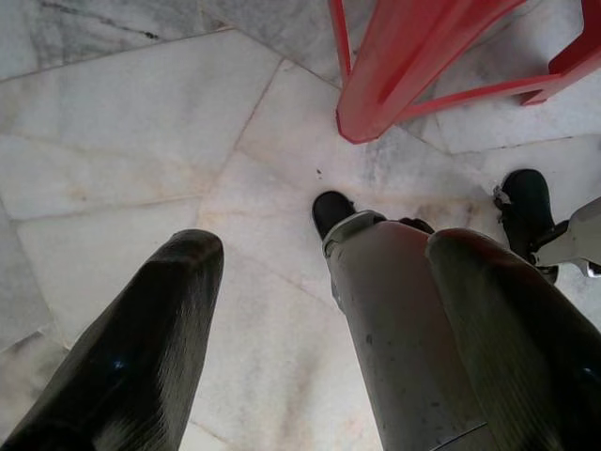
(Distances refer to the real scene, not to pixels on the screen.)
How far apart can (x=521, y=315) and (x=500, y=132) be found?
0.636 meters

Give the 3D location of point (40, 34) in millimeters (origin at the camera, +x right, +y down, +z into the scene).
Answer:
(-420, -310, 615)

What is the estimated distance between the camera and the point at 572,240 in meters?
0.476

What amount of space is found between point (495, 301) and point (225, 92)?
23.95 inches

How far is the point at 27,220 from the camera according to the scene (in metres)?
0.650

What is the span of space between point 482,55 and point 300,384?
0.616 metres

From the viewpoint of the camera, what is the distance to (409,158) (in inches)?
24.42

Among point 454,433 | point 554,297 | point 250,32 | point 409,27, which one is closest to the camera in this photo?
point 554,297

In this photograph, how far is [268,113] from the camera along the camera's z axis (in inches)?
24.22

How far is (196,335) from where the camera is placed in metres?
0.081

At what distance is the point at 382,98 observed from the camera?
0.410 meters

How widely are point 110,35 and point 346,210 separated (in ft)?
1.545

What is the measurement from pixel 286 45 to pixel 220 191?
25.4 cm

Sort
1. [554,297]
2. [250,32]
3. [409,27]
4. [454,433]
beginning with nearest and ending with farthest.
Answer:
1. [554,297]
2. [454,433]
3. [409,27]
4. [250,32]

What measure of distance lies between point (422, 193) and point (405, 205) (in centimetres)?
3.4

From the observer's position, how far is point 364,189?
0.627 meters

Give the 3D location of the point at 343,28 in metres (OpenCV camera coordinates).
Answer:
(0.055, -0.270, 0.520)

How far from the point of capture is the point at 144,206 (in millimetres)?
638

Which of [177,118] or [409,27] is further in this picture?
[177,118]

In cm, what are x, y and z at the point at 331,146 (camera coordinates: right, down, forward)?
(4.5, -13.0, 61.9)

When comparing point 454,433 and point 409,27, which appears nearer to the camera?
point 454,433

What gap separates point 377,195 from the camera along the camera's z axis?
62.8 centimetres
